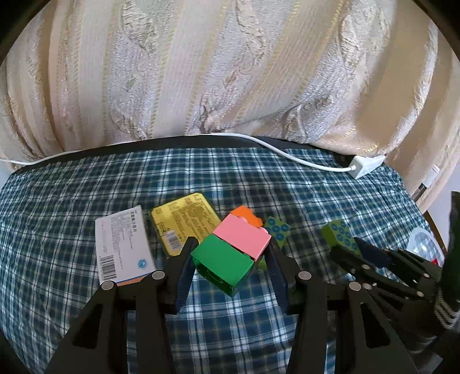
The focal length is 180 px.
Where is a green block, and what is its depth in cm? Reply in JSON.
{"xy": [218, 261], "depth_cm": 9.3}
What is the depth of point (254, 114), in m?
0.286
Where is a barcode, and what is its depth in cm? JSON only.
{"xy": [106, 263], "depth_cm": 13.5}
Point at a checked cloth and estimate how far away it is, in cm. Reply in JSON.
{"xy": [262, 177], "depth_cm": 27.6}
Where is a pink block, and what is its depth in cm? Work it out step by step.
Location: (246, 238)
Endpoints: (222, 221), (265, 247)
Apparent size = sqrt((265 - 222)^2 + (247 - 221)^2) = 50 px
Real size: about 3.1 cm
Distance = focal length * real size / apparent size = 180 * 3.1 / 50 = 11.2 cm
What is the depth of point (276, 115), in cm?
28.8
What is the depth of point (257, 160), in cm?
30.4
